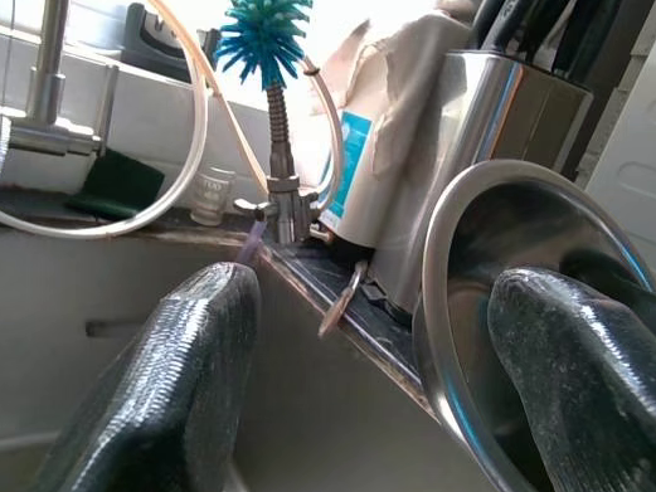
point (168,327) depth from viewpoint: 7.0 cm.
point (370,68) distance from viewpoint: 48.3 cm.
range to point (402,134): 47.4 cm.
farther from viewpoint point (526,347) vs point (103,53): Point (103,53).
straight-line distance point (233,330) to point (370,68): 44.6 cm.
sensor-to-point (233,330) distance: 8.2 cm.
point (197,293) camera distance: 8.1 cm.
